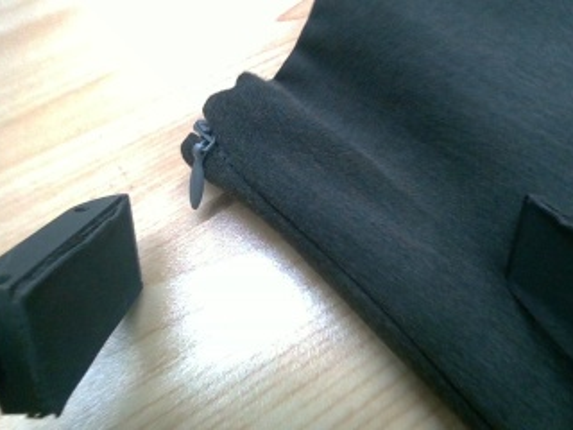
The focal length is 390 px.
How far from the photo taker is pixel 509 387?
2.93 inches

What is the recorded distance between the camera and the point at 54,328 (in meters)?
0.06

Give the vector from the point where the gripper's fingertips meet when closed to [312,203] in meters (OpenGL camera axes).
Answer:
(-0.007, 0.005, 0.018)

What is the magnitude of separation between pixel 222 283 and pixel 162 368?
2.3 centimetres

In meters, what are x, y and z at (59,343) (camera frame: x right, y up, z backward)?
(-0.036, -0.020, -0.063)

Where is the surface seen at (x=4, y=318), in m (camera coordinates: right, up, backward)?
(-0.040, -0.015, -0.056)

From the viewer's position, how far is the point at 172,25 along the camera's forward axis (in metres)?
0.13

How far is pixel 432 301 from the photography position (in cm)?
8.2

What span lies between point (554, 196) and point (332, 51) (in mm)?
69

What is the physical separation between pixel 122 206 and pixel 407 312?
6.3cm

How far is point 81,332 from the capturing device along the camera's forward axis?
68 mm

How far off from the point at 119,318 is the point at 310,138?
0.198ft

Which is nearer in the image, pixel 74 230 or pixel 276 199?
pixel 74 230

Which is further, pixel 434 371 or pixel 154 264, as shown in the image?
pixel 154 264

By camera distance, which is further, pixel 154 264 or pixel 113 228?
pixel 154 264

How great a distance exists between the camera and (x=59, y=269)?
63 mm

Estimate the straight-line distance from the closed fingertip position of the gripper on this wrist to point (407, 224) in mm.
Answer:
25

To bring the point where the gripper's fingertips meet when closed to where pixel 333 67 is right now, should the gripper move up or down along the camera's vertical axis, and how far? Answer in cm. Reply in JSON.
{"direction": "up", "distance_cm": 4.4}

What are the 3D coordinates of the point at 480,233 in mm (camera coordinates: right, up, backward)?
(46, -4, -90)

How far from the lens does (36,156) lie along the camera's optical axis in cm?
11.2

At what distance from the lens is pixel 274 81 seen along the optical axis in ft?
0.37

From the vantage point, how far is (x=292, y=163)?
0.321 feet

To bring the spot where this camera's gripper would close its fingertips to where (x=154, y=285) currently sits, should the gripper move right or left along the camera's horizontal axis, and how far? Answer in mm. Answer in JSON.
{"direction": "left", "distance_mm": 46}

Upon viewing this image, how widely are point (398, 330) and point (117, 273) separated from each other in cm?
5.9

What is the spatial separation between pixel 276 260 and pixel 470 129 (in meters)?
0.06
